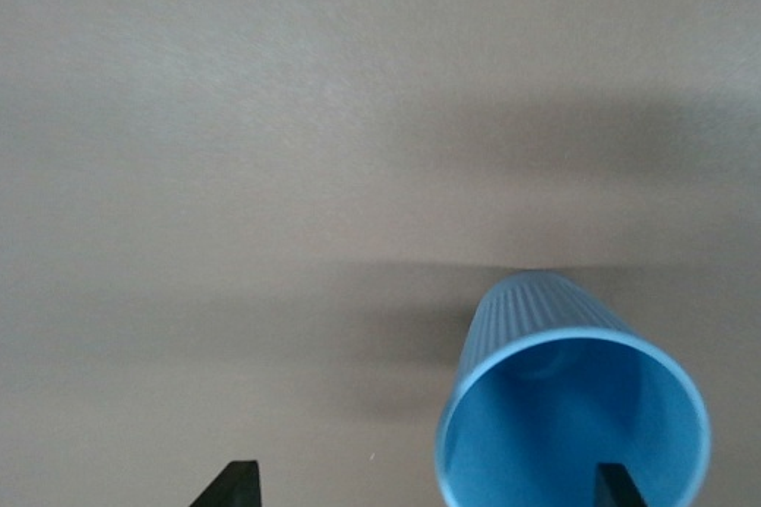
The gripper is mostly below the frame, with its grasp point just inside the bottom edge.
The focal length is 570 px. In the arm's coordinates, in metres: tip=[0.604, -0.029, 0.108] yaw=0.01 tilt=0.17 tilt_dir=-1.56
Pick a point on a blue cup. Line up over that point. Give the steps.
Blue cup: pixel (572, 430)
Spot straight below the gripper: (441, 349)
Gap right in the picture ≈ 0.058 m
Gap up in the picture ≈ -0.022 m
Picture right, in the arm's axes = (cos(yaw), sin(yaw)) = (cos(0.01), sin(0.01)) = (1.000, 0.010)
Picture up, in the arm's axes = (-sin(yaw), cos(yaw)) = (-0.010, 1.000)
Move = gap right × picture right + gap up × picture up = 0.058 × (1.000, 0.010) + (-0.022) × (-0.010, 1.000) = (0.058, -0.021) m
Target = tip + move = (0.604, -0.029) + (0.058, -0.021) = (0.662, -0.050) m
Length of the move = √(0.058² + (-0.021)²) = 0.062 m
Lined up before the move (within 0.02 m)? 0.062 ≥ 0.02, so no
